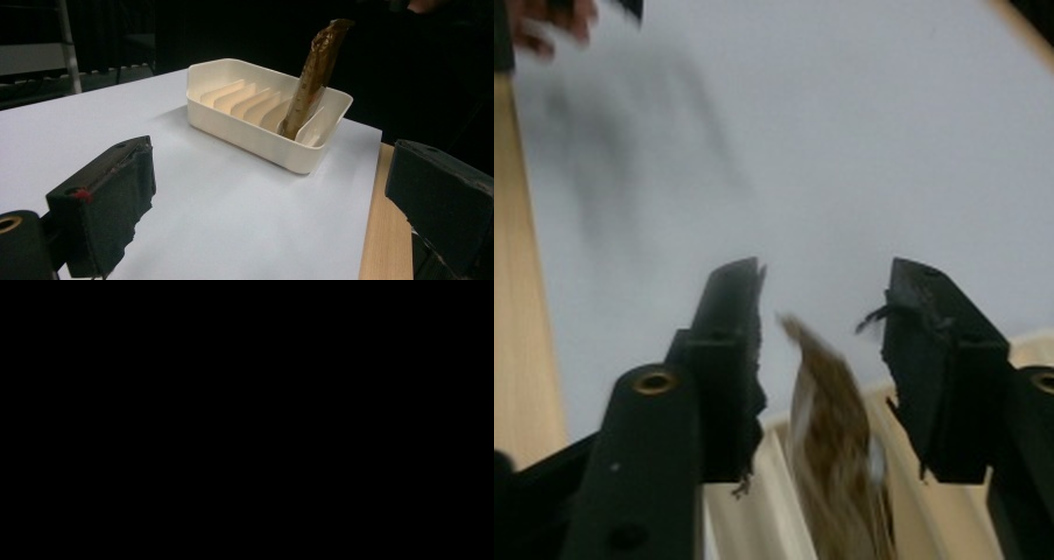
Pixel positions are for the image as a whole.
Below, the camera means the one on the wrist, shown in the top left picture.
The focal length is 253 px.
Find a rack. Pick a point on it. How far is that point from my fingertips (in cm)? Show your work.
Where the fingertips would meet: pixel (269, 154), depth ≈ 11.2 cm
Rack: pixel (256, 140), depth ≈ 34.7 cm
Forward = object depth - fingertip depth = 34.7 - 11.2 = 23.5 cm
Right of the fingertips ≈ 0.4 cm
Down from the fingertips ≈ -0.5 cm
Straight-line distance = sqrt(forward^2 + right^2 + down^2) = sqrt(23.5^2 + 0.4^2 + (-0.5)^2) = 23.5 cm
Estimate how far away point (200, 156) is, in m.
0.343
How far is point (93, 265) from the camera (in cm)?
6.2
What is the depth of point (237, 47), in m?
1.142
